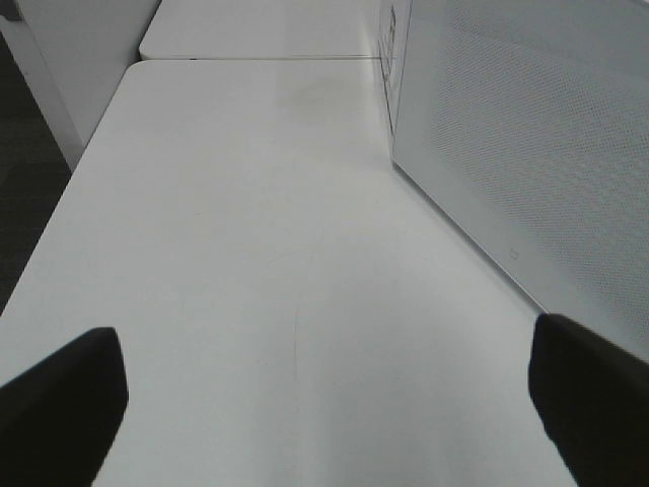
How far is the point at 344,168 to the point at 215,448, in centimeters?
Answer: About 30.5 centimeters apart.
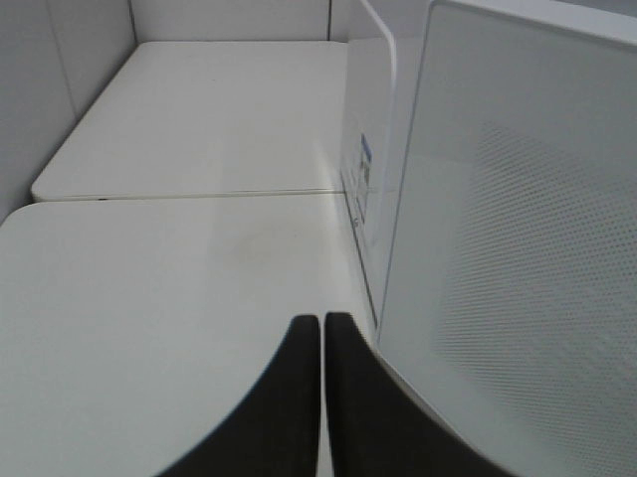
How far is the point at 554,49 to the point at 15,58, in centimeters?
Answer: About 53.8 centimeters apart.
